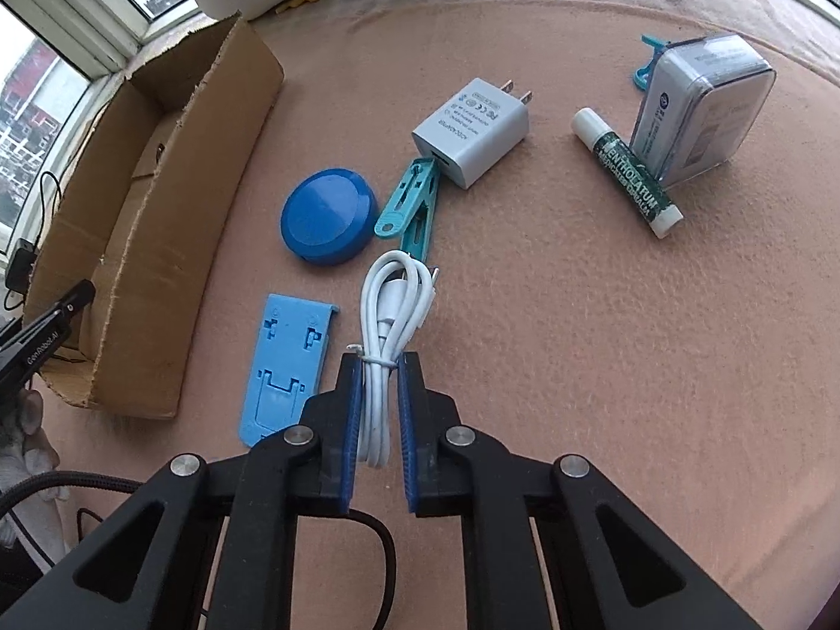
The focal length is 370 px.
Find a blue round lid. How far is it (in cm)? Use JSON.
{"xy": [328, 216], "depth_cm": 17.6}
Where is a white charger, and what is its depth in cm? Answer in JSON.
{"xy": [478, 126], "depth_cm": 15.4}
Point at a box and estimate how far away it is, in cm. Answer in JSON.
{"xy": [152, 186], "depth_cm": 15.3}
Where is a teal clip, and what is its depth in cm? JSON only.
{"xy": [408, 213], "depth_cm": 14.9}
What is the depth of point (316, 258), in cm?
17.4
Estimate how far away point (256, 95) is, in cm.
22.2
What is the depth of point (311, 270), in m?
0.184
